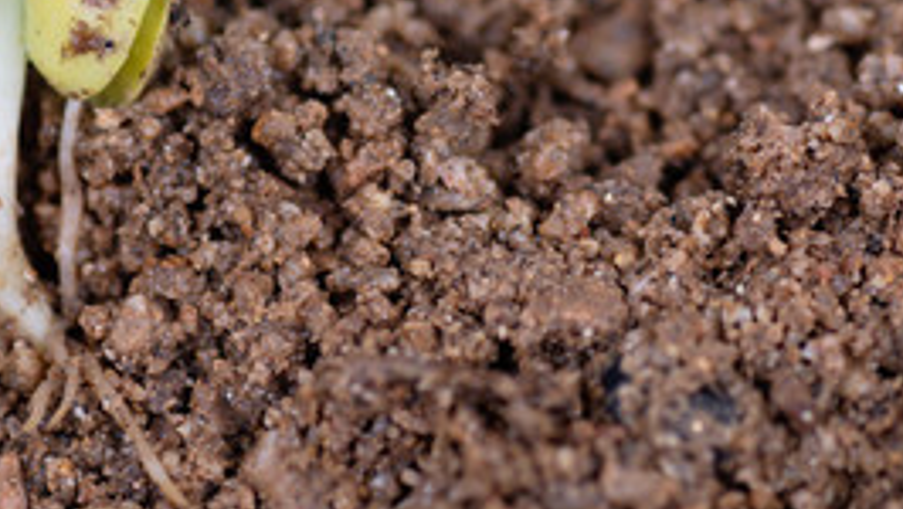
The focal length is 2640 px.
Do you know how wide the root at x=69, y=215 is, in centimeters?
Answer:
0.1 cm.
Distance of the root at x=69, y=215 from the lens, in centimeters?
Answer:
13.0 cm.
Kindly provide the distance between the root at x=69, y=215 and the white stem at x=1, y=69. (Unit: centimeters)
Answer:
0.8 cm.
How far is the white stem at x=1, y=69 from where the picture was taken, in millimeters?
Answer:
131 mm.
